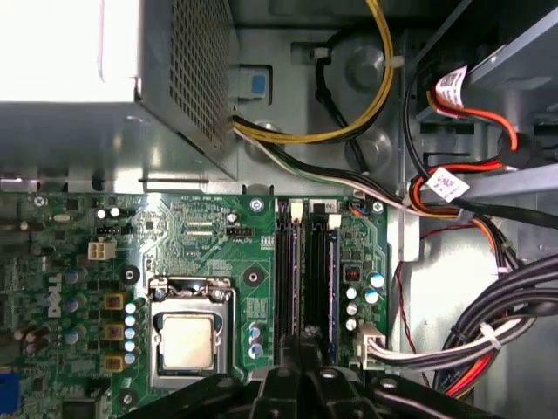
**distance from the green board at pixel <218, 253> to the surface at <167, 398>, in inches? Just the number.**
4.8

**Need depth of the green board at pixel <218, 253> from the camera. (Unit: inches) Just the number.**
8.2

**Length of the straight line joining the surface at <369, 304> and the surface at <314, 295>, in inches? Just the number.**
1.3

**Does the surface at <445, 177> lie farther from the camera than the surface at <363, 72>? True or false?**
False.

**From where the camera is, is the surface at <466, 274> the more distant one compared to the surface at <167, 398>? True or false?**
True.

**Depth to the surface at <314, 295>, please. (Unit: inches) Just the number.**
7.8

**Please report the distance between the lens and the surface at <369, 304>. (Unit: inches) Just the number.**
7.9

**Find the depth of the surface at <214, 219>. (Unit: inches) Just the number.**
8.2

